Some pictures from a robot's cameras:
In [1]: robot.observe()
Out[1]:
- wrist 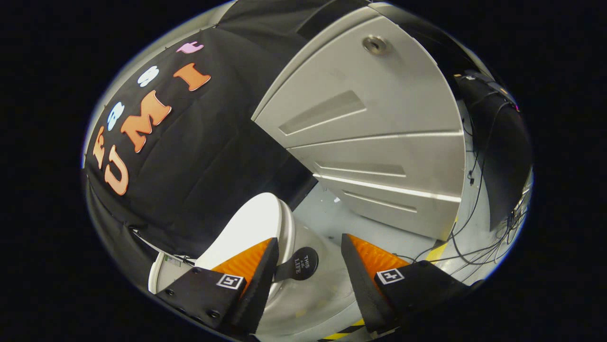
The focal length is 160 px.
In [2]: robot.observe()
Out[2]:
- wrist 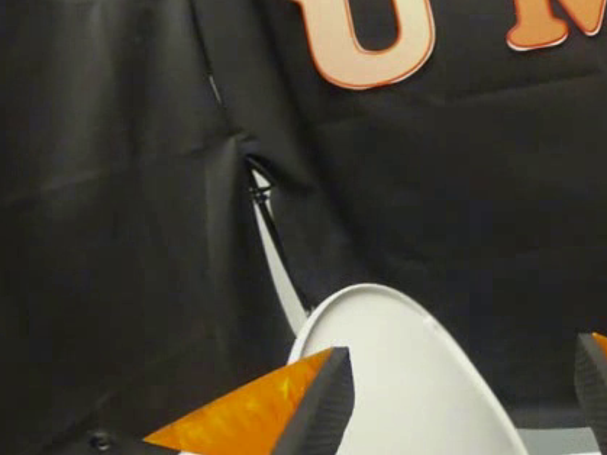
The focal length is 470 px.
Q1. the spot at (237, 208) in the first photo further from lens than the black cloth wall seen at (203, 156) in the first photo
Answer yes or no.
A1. yes

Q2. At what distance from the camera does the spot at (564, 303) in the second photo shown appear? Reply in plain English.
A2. 1048 mm or so.

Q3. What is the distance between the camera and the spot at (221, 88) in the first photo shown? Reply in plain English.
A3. Depth: 735 mm.

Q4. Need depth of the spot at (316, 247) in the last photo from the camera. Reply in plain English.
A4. Roughly 1350 mm from the viewpoint.

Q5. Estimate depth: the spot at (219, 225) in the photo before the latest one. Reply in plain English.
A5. About 1019 mm.

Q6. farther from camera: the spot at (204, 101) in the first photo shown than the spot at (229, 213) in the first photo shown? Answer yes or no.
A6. no

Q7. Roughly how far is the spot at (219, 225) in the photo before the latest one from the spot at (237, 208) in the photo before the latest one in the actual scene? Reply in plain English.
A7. Somewhere around 234 mm.

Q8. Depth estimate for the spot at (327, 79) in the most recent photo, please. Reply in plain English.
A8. 1102 mm from the camera.

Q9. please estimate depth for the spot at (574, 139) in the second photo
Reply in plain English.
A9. 875 mm or so.

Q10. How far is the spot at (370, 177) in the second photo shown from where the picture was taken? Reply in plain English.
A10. Its depth is about 1159 mm.

